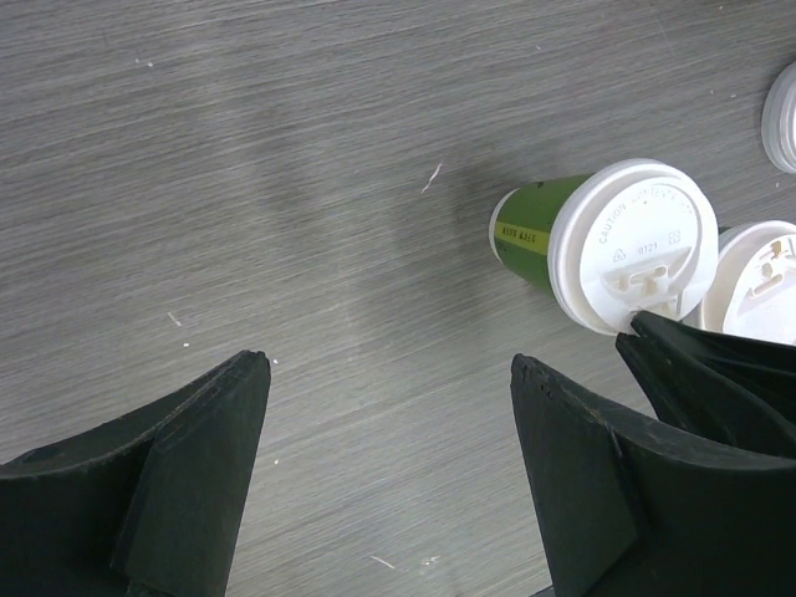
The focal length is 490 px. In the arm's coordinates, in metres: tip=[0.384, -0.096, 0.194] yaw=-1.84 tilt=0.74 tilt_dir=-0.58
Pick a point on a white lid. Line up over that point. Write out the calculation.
White lid: pixel (634, 235)
Going straight down, the gripper lands at: (318, 281)
Offset right in the image ~ 0.140 m
Offset up in the image ~ 0.033 m
Image right, in the arm's axes = (cos(yaw), sin(yaw)) = (cos(-1.84), sin(-1.84)) = (-0.266, -0.964)
Image up, in the arm's axes = (-sin(yaw), cos(yaw)) = (0.964, -0.266)
Move = offset right * image right + offset up * image up = 0.140 * (-0.266, -0.964) + 0.033 * (0.964, -0.266) = (-0.005, -0.144) m
Target = tip + move = (0.384, -0.096) + (-0.005, -0.144) = (0.379, -0.240) m
Length of the move = sqrt((-0.005)**2 + (-0.144)**2) = 0.144 m
Already lined up (within 0.02 m)? 0.144 >= 0.02, so no
